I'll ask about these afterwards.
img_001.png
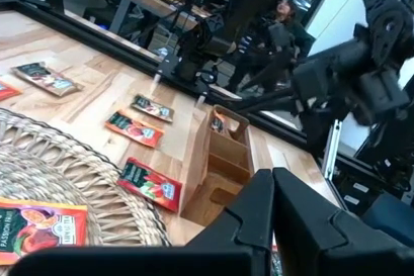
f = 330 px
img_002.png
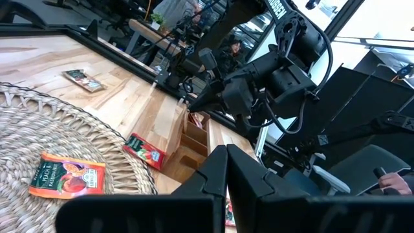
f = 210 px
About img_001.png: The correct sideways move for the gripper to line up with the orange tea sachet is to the left.
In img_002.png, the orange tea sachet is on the left.
